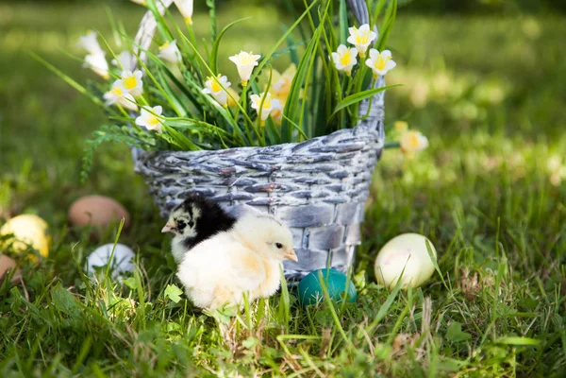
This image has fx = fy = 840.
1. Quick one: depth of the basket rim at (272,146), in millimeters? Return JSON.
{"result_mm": 685}
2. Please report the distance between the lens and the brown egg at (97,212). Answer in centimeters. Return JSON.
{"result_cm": 84}
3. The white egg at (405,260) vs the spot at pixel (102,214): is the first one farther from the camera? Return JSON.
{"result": false}
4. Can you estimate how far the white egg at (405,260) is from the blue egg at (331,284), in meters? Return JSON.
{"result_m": 0.08}
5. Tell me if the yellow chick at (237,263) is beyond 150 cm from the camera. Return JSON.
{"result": false}
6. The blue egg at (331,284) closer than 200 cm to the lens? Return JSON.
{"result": true}
